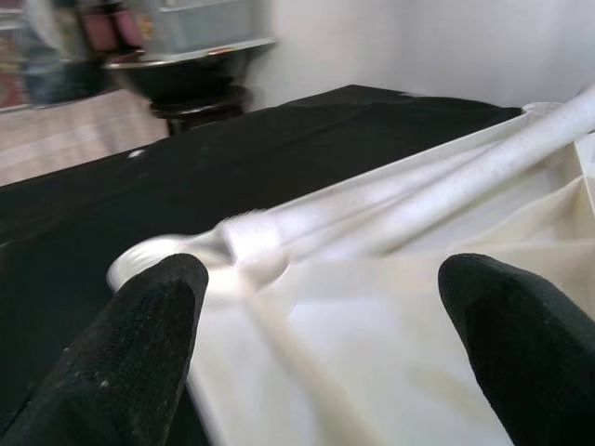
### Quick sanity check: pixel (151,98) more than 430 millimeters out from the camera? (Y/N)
Y

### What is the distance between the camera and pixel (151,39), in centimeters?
82.4 centimeters

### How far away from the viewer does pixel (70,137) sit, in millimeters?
988 millimeters

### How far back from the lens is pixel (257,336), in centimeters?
21.5 centimeters

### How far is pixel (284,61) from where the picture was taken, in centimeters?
88.9 centimeters

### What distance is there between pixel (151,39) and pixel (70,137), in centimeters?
36.7 centimeters

